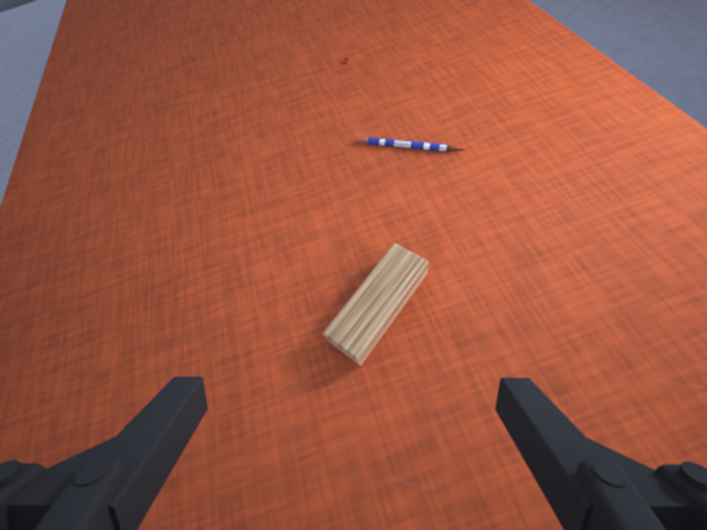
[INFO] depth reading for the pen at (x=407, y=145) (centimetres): 37.9
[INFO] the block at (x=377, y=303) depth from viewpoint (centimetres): 27.2
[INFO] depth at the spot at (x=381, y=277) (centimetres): 28.2
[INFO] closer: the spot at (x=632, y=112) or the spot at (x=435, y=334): spot at (x=435, y=334)
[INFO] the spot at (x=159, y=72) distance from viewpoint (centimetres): 55.9
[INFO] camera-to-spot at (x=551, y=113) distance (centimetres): 37.7
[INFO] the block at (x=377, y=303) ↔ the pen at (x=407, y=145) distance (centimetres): 20.4
